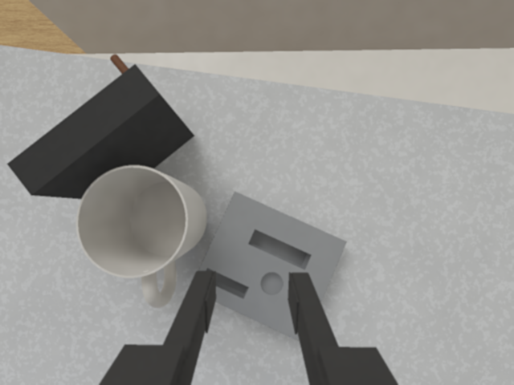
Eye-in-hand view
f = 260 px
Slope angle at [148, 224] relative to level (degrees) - 0°
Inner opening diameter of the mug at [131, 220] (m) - 0.070 meters
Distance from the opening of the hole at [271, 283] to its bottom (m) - 0.005 meters
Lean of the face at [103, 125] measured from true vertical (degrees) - 90°
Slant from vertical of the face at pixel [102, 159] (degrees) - 0°
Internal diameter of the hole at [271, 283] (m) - 0.019 meters
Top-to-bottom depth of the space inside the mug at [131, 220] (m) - 0.067 meters
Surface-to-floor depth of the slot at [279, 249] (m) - 0.017 meters
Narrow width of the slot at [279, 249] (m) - 0.014 meters
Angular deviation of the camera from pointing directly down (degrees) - 4°
